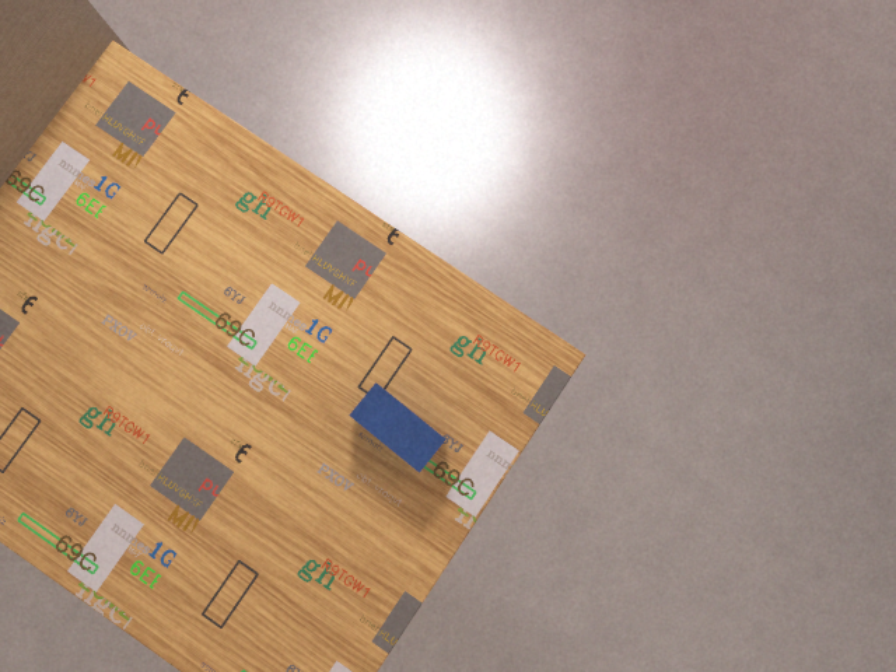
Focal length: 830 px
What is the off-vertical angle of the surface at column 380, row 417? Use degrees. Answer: approximately 90 degrees
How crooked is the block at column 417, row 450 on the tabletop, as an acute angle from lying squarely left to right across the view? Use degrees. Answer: approximately 39 degrees
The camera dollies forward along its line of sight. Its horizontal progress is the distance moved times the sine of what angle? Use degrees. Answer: approximately 7 degrees
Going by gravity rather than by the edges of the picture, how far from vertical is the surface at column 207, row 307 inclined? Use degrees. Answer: approximately 90 degrees
